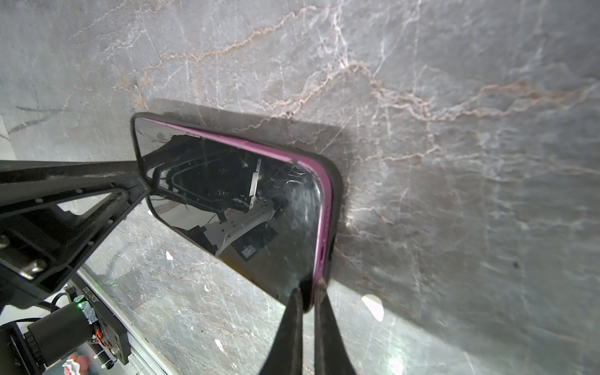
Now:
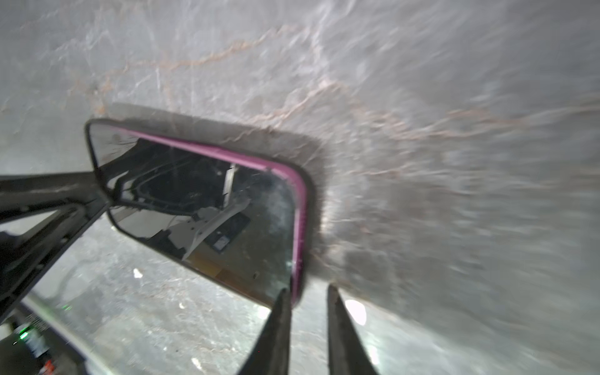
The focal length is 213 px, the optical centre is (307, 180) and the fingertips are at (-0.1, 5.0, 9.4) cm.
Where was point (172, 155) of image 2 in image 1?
[203, 151]
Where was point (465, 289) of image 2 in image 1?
[500, 290]
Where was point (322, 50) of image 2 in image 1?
[342, 29]
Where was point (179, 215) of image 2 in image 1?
[209, 211]
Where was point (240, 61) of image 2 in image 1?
[261, 47]
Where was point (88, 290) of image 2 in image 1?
[130, 269]
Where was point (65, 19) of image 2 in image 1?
[112, 21]
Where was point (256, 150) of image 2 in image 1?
[276, 137]
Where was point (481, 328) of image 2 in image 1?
[519, 336]
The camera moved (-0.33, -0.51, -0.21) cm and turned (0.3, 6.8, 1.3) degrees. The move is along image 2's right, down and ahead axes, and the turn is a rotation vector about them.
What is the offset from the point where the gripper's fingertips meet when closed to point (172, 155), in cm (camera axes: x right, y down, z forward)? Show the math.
Same point in image 1: (203, 151)
Lens distortion: small, but non-square pixels can throw off triangulation
Estimated depth ≈ 11.7 cm
Right of the camera = (x - centre x) × depth / focal length = (172 - 307) × 11.7 / 213 = -7.4 cm
Down from the camera = (y - centre y) × depth / focal length = (155 - 180) × 11.7 / 213 = -1.4 cm
From the fingertips = (right, down, depth) - fingertips = (-7.4, -1.4, 11.7) - (-0.1, 5.0, 9.4) = (-7.3, -6.4, 2.3) cm
Between the fingers? no
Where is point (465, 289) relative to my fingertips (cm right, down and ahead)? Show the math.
Same point in image 1: (500, 290)
Lens distortion: small
Corrected for the turn = (500, 290) rotated by (-0.3, -6.8, -1.3) degrees = (461, 277)
Shift in y = 277 - 289 = -12 px
Pixels from centre = 277 - 180 = 97 px
Depth = (focal length × move down - pixels from centre × move ahead) / shift = (213 × (-0.51) - 97 × (-0.21)) / (-12) = (-108.63 - (-20.37)) / (-12) = -88.26 / (-12) = 7.4 cm
Right of the camera ≈ 5.5 cm
Down from the camera ≈ 3.6 cm
From the fingertips = (right, down, depth) - fingertips = (5.5, 3.6, 7.4) - (-0.1, 5.0, 9.4) = (5.6, -1.4, -2.0) cm
Between the fingers? no
